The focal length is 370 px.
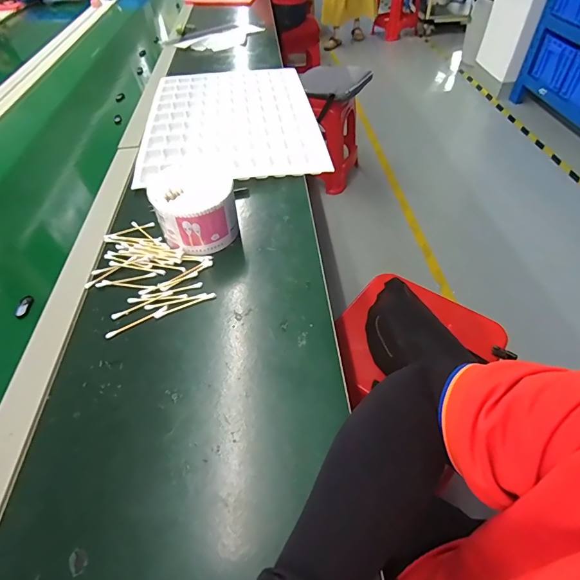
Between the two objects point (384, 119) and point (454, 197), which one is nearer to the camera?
point (454, 197)

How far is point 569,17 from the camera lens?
196.6 cm

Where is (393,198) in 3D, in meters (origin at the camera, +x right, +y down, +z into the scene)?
(0.541, -0.481, 1.928)

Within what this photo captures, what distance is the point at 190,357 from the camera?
0.394 m

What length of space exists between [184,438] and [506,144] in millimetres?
2502

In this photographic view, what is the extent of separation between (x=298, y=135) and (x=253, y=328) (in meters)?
0.427

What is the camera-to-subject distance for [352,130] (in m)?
1.967

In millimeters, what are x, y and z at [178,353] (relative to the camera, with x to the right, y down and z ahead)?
(-121, 69, 398)

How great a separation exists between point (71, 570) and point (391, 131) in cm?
237.3

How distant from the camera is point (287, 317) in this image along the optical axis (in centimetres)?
42.7

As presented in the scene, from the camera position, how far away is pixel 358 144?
6.425ft

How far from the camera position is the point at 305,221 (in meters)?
0.538

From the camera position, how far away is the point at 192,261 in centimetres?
48.7

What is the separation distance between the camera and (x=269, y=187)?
1.981 ft

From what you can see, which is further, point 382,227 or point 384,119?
point 384,119

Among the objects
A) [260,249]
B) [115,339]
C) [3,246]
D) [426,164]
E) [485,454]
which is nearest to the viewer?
[485,454]

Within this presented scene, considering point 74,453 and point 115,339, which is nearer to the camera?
point 74,453

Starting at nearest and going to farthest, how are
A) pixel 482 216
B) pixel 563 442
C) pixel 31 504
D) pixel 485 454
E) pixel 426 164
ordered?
pixel 563 442, pixel 485 454, pixel 31 504, pixel 482 216, pixel 426 164

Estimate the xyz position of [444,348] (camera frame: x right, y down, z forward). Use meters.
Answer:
(0.283, 0.108, 0.675)

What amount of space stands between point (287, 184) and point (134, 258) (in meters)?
0.270

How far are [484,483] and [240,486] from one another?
189 millimetres

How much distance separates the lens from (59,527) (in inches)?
11.42

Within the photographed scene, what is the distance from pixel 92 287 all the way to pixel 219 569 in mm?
344
